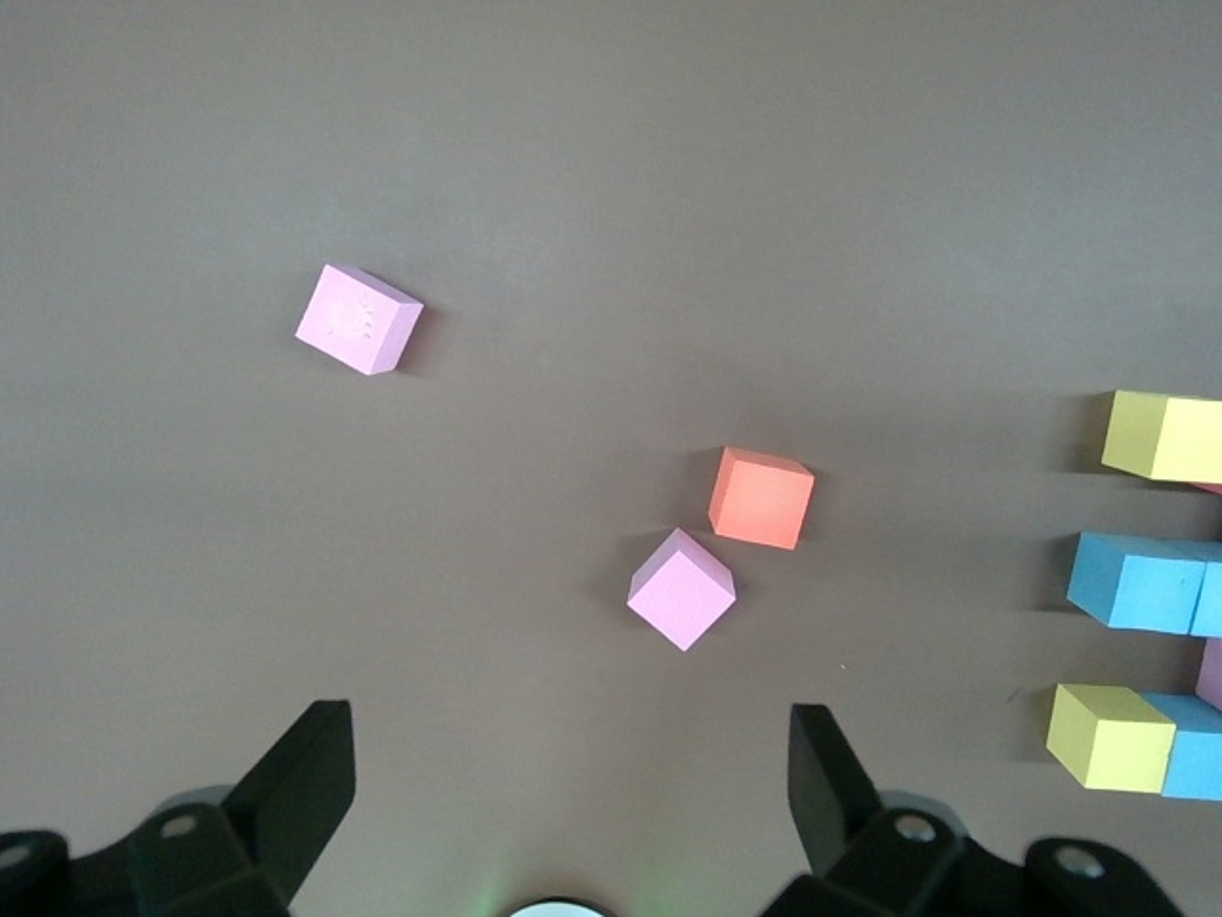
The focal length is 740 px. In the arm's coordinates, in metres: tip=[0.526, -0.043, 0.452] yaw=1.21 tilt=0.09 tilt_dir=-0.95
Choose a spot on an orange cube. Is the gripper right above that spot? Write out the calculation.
Orange cube: pixel (760, 491)
Where the gripper would land: (631, 453)
Offset right in the image ≈ 0.099 m
Offset up in the image ≈ -0.021 m
Image right, in the arm's axes = (cos(yaw), sin(yaw)) = (cos(1.21), sin(1.21)) = (0.353, 0.936)
Image up, in the arm's axes = (-sin(yaw), cos(yaw)) = (-0.936, 0.353)
Move = offset right × image right + offset up × image up = 0.099 × (0.353, 0.936) + (-0.021) × (-0.936, 0.353) = (0.055, 0.085) m
New position = tip + move = (0.526, -0.043) + (0.055, 0.085) = (0.581, 0.042) m
Distance to move = √(0.055² + 0.085²) = 0.101 m
Lined up (within 0.02 m)? 0.101 ≥ 0.02, so no
